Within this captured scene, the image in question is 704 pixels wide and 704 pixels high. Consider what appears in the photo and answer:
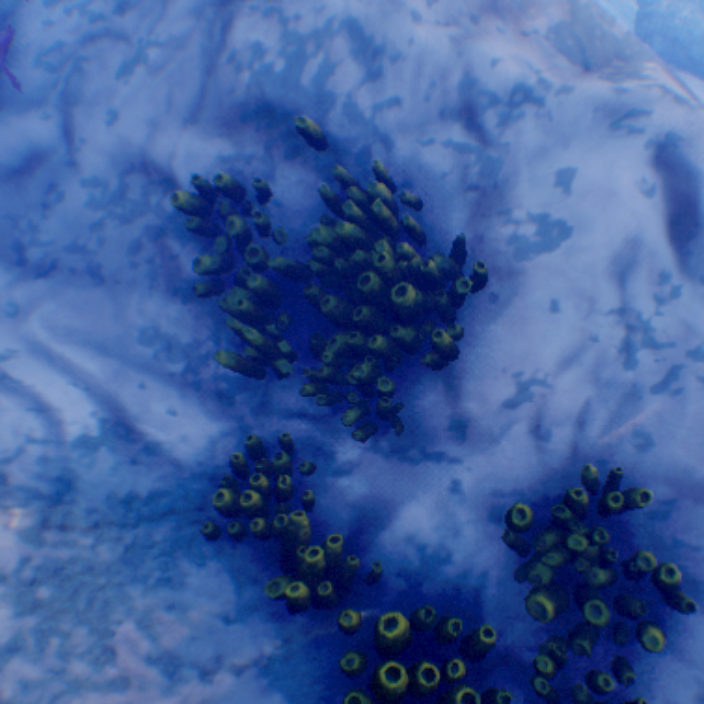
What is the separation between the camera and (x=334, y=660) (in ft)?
13.4

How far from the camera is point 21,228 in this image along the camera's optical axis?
21.4ft

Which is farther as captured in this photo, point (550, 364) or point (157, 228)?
point (157, 228)

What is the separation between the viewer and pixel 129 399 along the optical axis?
18.2ft

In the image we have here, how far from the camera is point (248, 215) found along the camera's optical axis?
5.79m

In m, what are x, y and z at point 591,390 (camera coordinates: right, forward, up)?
(1.91, 4.51, -0.31)

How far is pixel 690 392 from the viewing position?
4302 millimetres

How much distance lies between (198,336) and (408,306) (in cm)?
210

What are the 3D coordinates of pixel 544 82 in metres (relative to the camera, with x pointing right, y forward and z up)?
(1.72, 5.36, 2.31)

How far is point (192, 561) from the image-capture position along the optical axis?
459 cm

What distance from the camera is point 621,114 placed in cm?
512

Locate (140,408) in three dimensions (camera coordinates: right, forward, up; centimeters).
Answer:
(-180, 550, -54)

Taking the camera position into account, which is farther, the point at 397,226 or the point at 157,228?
the point at 157,228

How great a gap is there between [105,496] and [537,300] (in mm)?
3791

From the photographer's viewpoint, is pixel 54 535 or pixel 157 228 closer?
pixel 54 535

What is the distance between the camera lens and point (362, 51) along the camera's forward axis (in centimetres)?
560

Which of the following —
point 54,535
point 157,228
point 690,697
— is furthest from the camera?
point 157,228

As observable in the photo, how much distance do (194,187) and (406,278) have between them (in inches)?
79.6

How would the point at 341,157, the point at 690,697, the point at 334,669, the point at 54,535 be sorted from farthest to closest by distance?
the point at 341,157
the point at 54,535
the point at 334,669
the point at 690,697

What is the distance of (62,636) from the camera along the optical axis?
4115 millimetres

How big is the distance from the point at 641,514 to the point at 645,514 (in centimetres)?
3

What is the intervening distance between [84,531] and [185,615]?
1.05m

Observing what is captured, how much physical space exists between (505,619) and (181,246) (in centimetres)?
438
